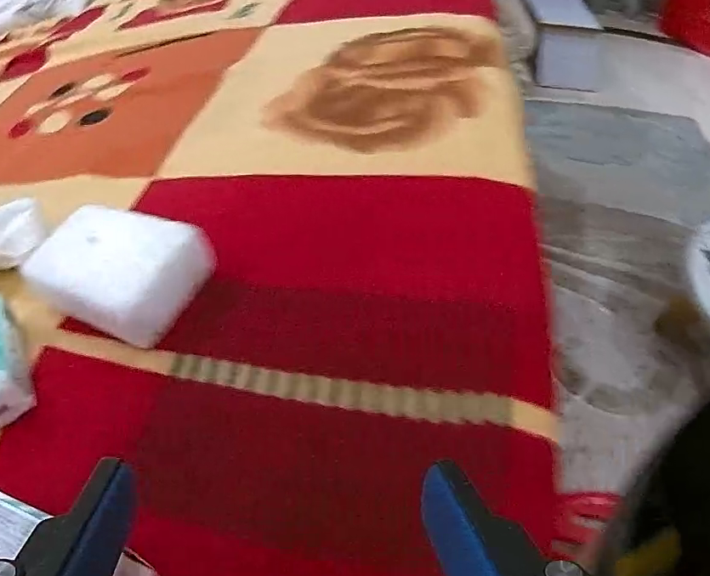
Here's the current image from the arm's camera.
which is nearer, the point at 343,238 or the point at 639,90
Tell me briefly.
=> The point at 343,238 is in front.
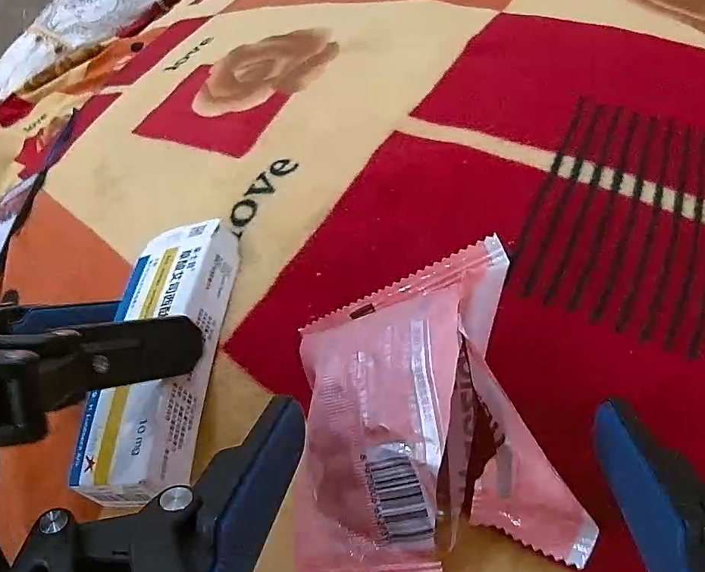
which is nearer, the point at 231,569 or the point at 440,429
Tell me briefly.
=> The point at 231,569 is in front.
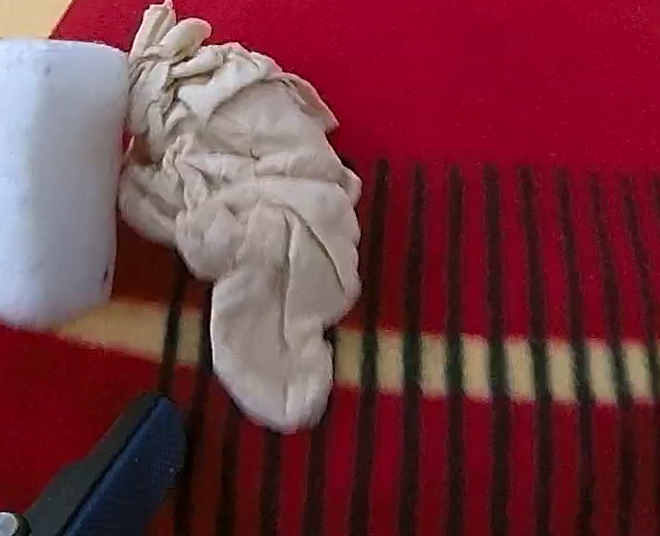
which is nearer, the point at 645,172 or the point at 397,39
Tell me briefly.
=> The point at 645,172 is in front.
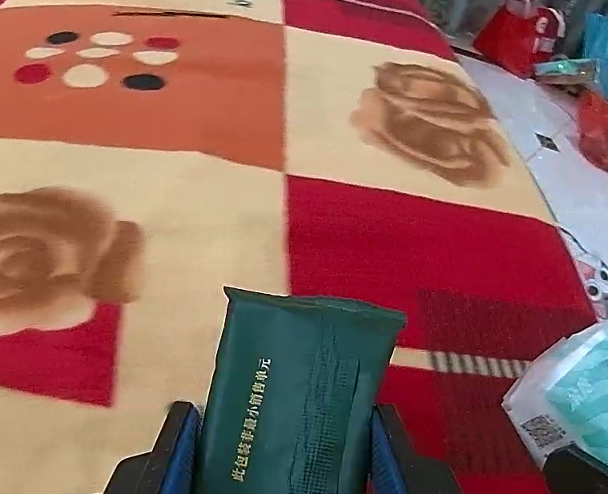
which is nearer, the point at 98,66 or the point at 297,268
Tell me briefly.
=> The point at 297,268 is in front.
